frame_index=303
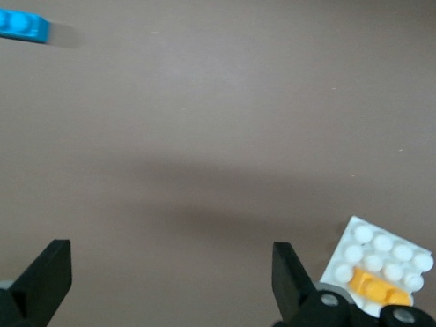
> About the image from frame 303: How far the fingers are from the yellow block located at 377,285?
17.0 inches
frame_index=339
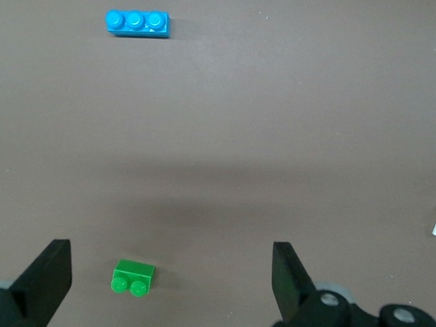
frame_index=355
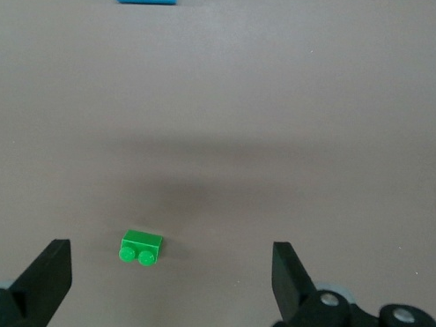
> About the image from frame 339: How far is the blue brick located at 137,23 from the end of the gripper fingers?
16.2 inches
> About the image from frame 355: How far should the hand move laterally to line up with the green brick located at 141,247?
3.0 inches to the left
